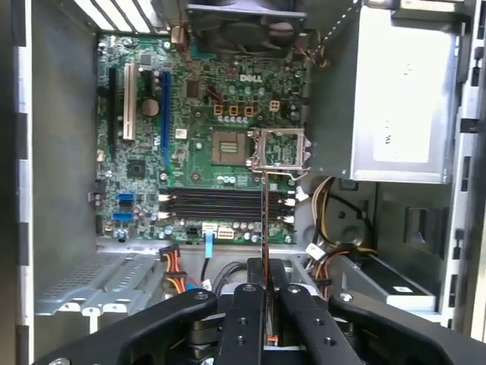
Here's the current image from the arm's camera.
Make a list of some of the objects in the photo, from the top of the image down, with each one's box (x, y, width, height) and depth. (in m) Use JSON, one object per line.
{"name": "black cooling fan", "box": [187, 0, 120, 57], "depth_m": 0.244}
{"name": "green computer motherboard", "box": [93, 35, 212, 209], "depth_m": 0.359}
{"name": "orange wire bundle", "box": [315, 251, 34, 48], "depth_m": 0.354}
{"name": "orange wire bundle", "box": [163, 252, 22, 42], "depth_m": 0.335}

